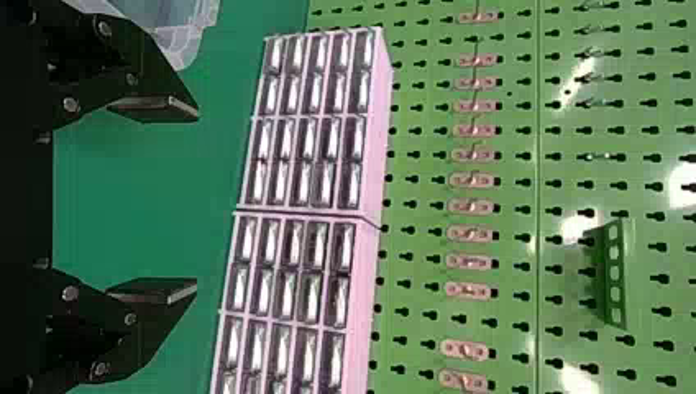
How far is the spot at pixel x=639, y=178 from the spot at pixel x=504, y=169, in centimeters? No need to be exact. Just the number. 21
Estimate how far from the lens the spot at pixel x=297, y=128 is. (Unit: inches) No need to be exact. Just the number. 24
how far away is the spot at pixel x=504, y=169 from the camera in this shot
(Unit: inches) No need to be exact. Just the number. 26
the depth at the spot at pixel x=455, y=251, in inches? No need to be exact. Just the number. 25
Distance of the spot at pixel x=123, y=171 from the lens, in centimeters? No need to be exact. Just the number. 40
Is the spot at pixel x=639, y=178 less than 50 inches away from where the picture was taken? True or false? True.
